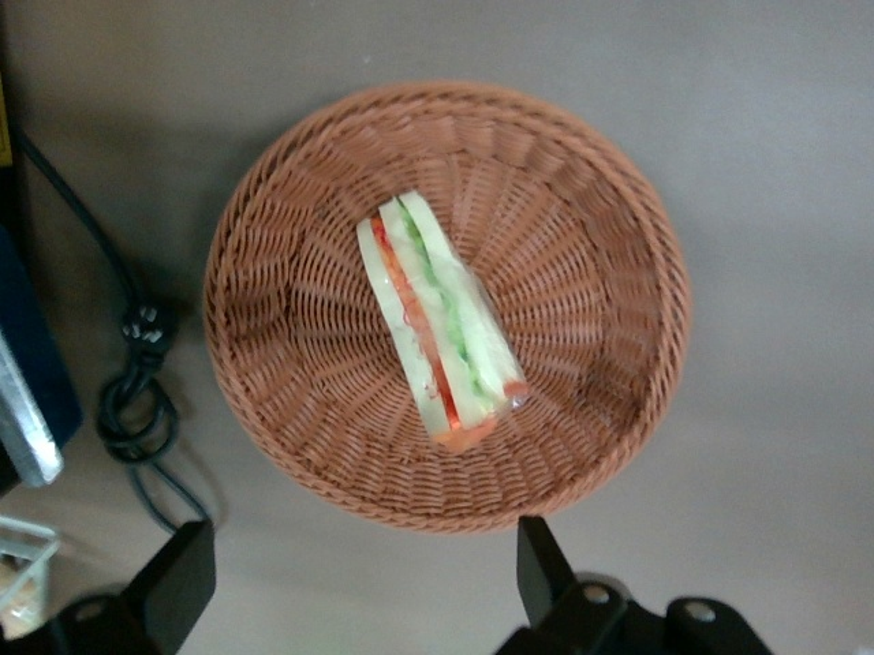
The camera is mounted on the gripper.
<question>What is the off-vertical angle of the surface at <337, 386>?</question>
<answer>87°.</answer>
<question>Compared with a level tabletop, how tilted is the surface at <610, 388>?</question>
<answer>60°.</answer>
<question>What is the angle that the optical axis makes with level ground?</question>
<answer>68°.</answer>
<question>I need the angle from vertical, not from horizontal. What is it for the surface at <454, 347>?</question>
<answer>44°.</answer>
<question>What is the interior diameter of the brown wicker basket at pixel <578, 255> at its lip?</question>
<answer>27.1 centimeters.</answer>
